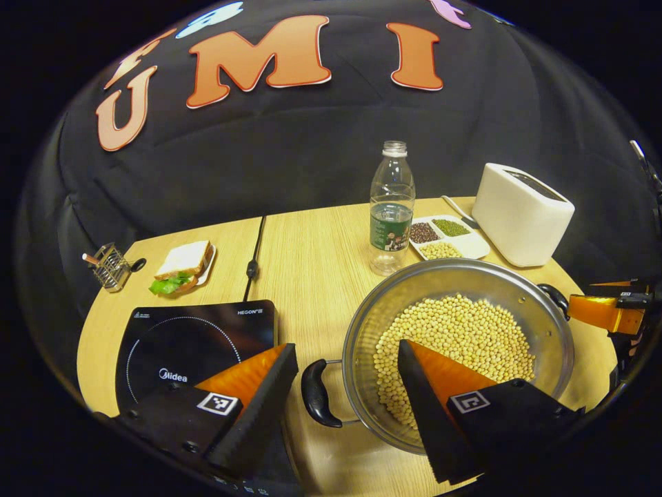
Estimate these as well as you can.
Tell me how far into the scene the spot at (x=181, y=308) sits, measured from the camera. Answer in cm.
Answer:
Roughly 25.5 cm.
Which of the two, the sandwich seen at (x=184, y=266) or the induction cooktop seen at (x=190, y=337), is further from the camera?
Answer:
The sandwich.
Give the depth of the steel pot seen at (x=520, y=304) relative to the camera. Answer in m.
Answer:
Roughly 0.221 m.
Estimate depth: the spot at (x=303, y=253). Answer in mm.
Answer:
Roughly 410 mm.
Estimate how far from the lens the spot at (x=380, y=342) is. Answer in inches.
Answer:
Roughly 9.3 in.
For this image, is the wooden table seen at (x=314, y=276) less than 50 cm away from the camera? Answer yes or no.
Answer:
Yes.
